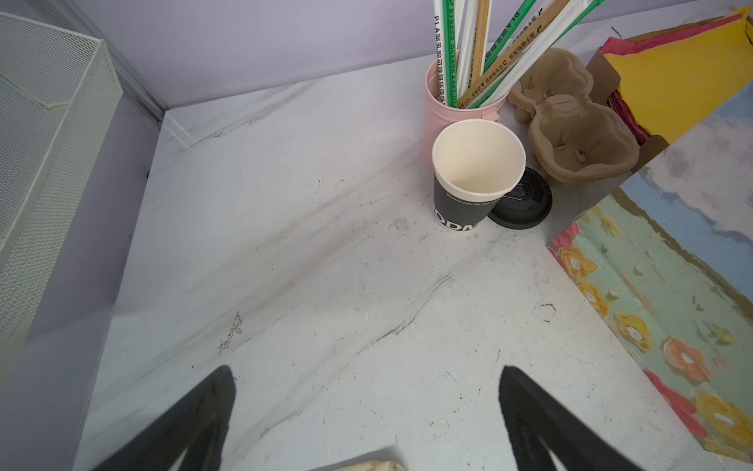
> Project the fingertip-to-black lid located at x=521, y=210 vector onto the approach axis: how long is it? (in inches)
roughly 9.6 inches
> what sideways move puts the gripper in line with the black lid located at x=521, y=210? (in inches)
7.7 inches to the right
